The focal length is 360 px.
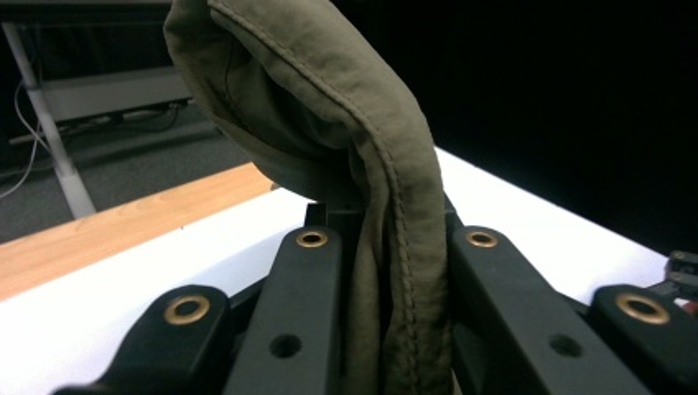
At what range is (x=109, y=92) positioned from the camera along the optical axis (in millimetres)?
1402

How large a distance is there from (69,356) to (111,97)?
147.5 centimetres

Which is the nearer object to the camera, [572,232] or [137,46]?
[572,232]

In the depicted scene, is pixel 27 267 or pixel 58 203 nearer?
pixel 27 267

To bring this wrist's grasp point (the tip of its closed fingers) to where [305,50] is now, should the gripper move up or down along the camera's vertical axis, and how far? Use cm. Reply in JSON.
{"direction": "up", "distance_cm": 3.4}

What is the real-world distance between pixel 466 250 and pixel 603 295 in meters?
0.02

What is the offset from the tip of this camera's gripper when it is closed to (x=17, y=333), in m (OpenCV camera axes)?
(-0.257, 0.099, 0.153)

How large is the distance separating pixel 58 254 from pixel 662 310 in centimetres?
43.8

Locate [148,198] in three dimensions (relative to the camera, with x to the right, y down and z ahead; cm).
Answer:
(-24.1, 0.1, 42.7)

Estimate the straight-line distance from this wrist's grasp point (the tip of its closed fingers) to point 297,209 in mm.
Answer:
316

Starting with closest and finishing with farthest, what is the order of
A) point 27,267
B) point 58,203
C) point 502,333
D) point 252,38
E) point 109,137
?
point 502,333 → point 252,38 → point 27,267 → point 58,203 → point 109,137

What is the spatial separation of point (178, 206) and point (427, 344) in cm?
41.0

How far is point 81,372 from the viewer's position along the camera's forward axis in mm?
248

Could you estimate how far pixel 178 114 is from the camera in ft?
6.68

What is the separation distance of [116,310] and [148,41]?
1505 millimetres

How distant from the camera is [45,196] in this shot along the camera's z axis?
136.3cm

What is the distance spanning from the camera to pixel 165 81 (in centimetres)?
151.3

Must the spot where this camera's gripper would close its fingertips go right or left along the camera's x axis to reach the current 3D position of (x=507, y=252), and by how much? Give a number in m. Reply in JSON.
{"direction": "right", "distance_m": 0.023}

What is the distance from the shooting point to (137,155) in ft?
5.41

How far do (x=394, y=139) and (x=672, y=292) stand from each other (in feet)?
1.05

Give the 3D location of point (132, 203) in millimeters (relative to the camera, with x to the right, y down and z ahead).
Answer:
(-254, 6, 416)

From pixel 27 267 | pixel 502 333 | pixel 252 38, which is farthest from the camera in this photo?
pixel 27 267

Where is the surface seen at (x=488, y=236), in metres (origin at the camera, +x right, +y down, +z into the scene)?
(0.031, 0.008, 0.079)

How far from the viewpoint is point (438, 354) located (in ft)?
0.25

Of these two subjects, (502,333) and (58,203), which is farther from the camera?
(58,203)

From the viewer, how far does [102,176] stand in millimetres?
1483

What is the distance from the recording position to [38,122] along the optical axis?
4.616 feet
